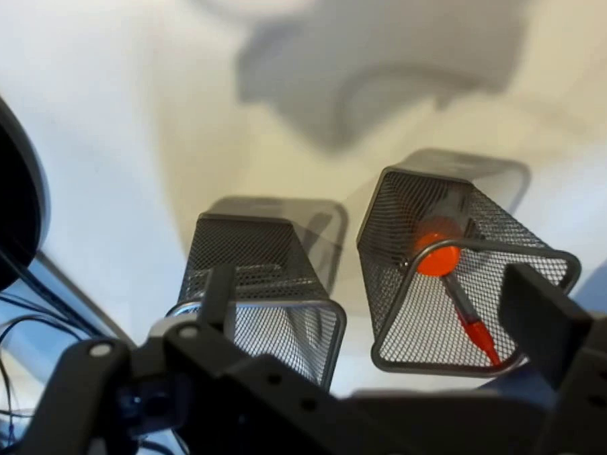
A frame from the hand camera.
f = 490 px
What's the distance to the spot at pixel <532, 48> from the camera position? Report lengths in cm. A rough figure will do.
31

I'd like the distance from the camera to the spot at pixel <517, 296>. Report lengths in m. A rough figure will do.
0.15

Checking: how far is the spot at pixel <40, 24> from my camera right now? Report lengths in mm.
258

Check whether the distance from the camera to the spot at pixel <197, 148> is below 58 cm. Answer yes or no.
yes

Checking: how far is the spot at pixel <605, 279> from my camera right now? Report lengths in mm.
448

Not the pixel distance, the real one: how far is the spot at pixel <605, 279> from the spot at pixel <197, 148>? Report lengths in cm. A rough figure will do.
37

